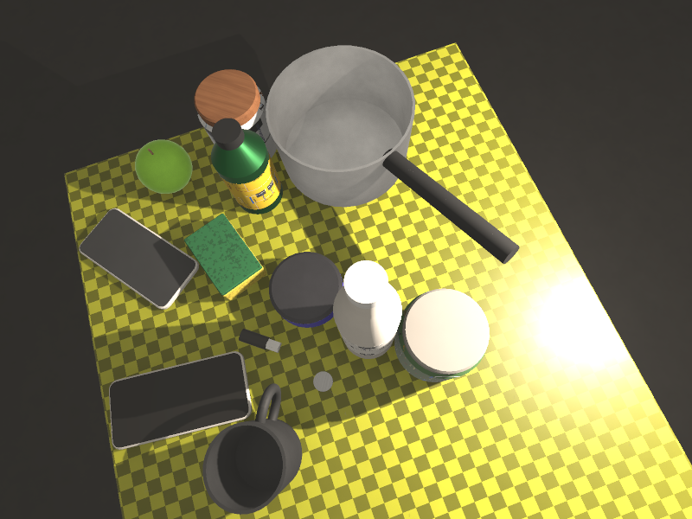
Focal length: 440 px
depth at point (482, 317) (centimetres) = 40.9
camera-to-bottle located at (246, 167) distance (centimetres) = 47.1
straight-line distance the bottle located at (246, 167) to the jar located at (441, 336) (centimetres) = 26.6
